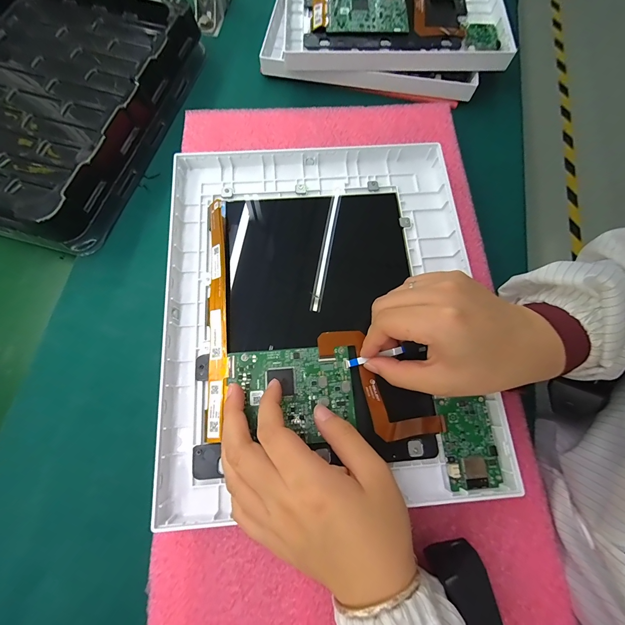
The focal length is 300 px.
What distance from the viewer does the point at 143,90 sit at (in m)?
0.30

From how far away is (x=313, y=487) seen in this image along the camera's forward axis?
16.8cm

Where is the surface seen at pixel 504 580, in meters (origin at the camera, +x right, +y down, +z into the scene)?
(0.137, 0.191, 0.216)

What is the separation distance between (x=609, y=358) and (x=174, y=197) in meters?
0.35

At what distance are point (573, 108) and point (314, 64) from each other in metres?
1.68

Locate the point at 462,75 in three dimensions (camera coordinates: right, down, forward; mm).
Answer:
(171, -271, 347)

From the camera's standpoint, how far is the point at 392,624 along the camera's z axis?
15.7 centimetres

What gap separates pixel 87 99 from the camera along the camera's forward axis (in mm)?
324

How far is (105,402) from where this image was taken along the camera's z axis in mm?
257

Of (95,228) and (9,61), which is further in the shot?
(9,61)

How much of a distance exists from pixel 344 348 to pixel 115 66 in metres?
0.41

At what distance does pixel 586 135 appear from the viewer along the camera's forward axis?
1.31 metres

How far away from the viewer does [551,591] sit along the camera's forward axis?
21.5 cm

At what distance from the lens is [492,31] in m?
0.35

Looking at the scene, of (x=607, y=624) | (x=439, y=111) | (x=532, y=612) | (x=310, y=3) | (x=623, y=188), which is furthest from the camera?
(x=623, y=188)

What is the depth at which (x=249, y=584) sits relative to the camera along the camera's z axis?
8.36 inches

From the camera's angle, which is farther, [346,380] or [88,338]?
[88,338]

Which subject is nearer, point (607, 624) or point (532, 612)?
point (607, 624)

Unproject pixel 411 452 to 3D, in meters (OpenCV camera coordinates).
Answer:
(0.074, 0.105, 0.228)

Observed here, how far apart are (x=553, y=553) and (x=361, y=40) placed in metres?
0.52

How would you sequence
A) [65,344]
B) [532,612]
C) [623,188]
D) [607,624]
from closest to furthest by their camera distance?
1. [607,624]
2. [532,612]
3. [65,344]
4. [623,188]

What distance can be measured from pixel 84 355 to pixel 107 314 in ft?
0.13

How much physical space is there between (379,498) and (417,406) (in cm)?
8.2
